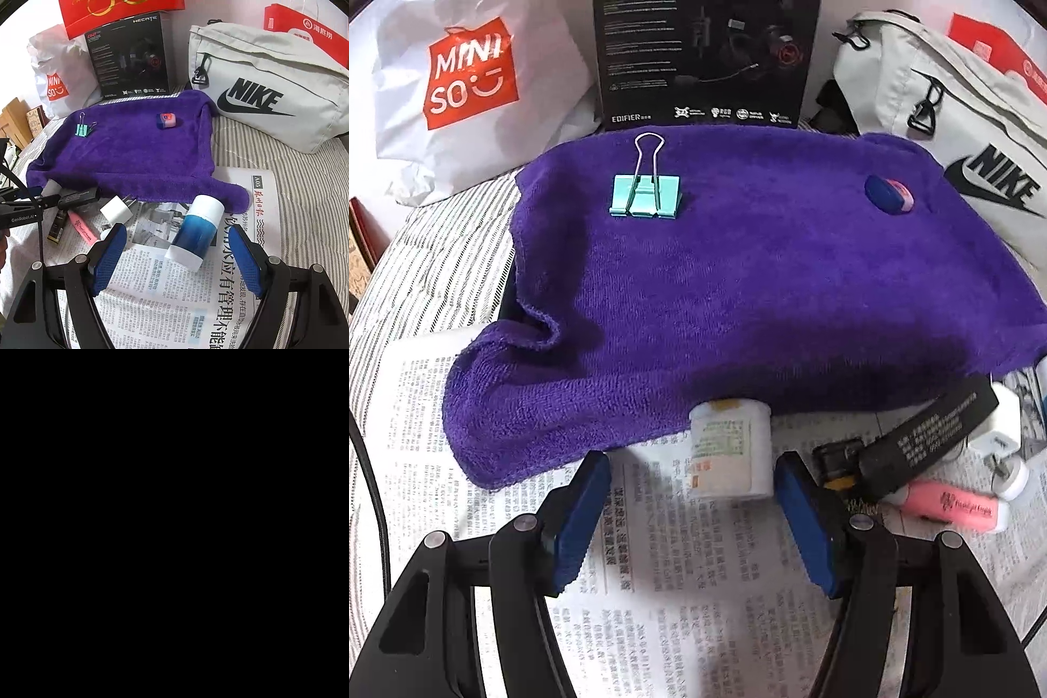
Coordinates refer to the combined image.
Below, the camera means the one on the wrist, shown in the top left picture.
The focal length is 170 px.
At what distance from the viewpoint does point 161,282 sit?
0.14 meters

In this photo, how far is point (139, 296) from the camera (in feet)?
0.44

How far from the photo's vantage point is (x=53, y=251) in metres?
0.17

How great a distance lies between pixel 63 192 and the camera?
0.761 feet

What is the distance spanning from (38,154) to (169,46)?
1.446ft

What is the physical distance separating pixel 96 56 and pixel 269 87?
1.372 feet

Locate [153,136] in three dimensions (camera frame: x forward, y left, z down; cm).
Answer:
(28.8, 3.8, -6.8)

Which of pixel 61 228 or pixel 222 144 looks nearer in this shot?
pixel 61 228

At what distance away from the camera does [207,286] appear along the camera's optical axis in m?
0.14

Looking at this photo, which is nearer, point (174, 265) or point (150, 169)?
point (174, 265)

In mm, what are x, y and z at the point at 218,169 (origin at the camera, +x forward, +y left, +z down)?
(229, -63, -8)

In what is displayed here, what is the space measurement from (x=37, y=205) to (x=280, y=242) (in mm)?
304

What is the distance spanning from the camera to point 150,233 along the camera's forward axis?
0.602 ft

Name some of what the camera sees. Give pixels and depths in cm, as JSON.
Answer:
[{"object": "blue-and-white tube", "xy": [196, 231], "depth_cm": 14.6}]

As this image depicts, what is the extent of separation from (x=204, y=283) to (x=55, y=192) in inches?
9.92

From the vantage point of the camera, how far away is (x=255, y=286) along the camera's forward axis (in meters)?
0.06

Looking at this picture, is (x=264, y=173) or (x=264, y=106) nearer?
(x=264, y=173)

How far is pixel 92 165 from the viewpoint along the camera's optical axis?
260 millimetres
